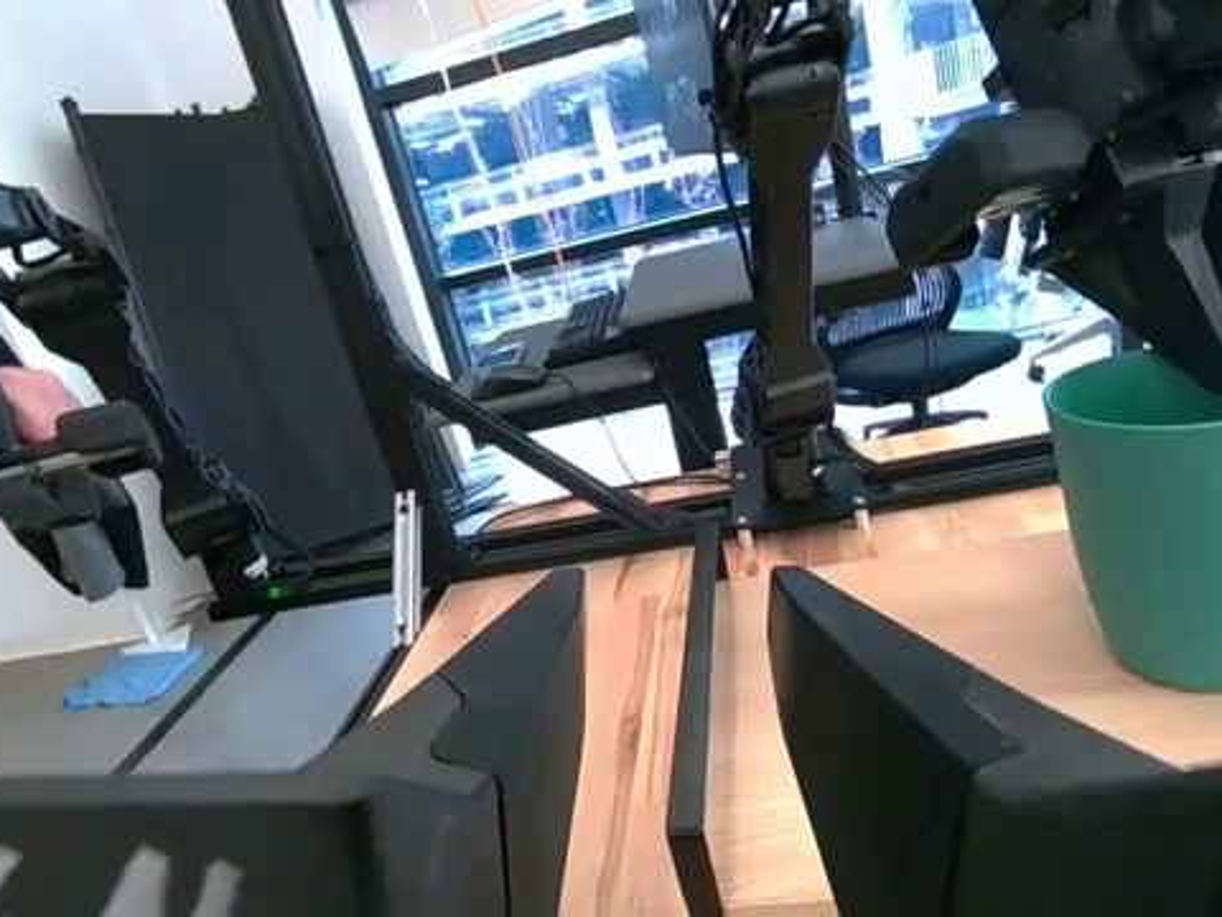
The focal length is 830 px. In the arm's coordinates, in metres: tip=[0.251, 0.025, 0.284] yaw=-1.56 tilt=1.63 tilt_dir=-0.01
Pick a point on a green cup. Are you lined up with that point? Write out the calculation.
Green cup: pixel (1190, 467)
Spot straight below the gripper: below the image
Gap right in the image: about 0.146 m
Gap up in the image: about 0.124 m
Image right, in the arm's axes = (cos(yaw), sin(yaw)) = (cos(-1.56), sin(-1.56)) = (0.011, -1.000)
Image up, in the arm's axes = (-sin(yaw), cos(yaw)) = (1.000, 0.011)
Move = gap right * image right + gap up * image up = 0.146 * (0.011, -1.000) + 0.124 * (1.000, 0.011) = (0.126, -0.145) m
Target = tip + move = (0.251, 0.025) + (0.126, -0.145) = (0.377, -0.120) m
Distance to move = sqrt(0.126^2 + (-0.145)^2) = 0.192 m
Lined up (within 0.02 m)? 0.192 >= 0.02, so no
